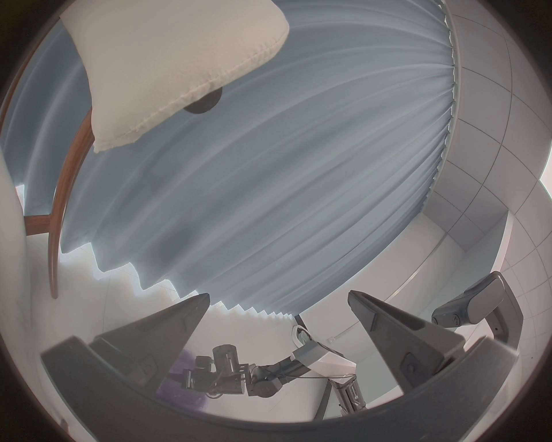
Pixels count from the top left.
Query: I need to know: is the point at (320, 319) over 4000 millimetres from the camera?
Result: No
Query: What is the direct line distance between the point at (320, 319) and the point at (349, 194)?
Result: Around 190.7 centimetres
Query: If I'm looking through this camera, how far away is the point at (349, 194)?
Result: Around 69.8 centimetres
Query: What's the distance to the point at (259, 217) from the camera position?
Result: Around 61.9 centimetres
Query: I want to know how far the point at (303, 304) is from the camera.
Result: Around 168.1 centimetres
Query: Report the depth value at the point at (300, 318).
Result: Around 196.0 centimetres
